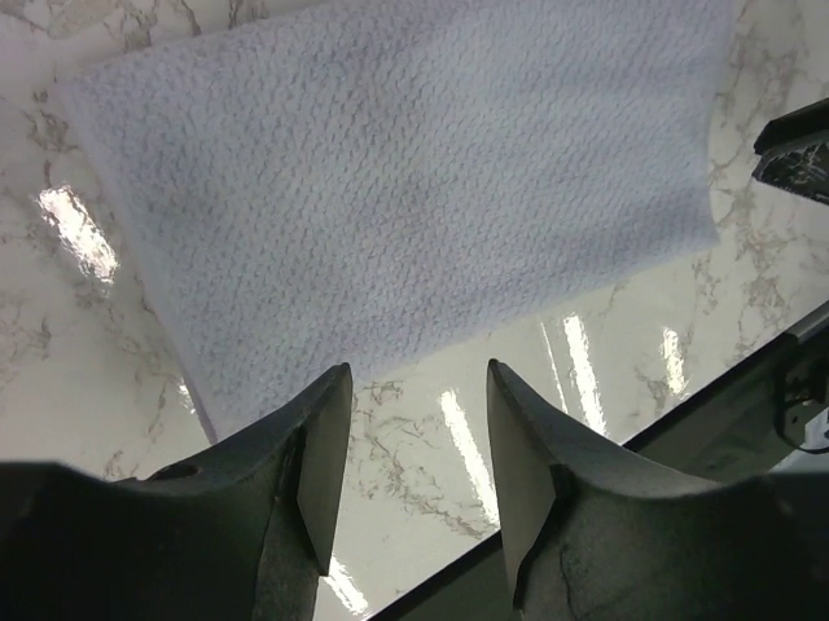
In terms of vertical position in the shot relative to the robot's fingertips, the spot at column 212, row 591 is further down.
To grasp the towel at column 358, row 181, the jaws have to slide left.
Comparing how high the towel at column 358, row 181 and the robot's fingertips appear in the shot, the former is higher.
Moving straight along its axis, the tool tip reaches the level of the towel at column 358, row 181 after 2.9 inches.
